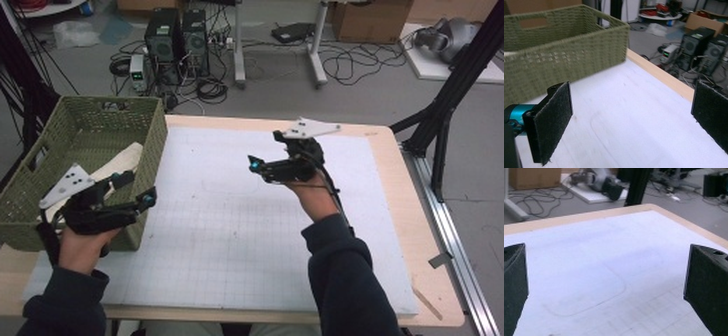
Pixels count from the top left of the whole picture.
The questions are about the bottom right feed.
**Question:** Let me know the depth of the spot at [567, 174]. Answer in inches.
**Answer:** Close to 115.8 in.

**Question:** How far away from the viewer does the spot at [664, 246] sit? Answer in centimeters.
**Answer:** 56.1 cm from the camera.

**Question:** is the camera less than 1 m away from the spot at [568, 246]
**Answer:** Yes.

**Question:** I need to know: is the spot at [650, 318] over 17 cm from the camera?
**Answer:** Yes.

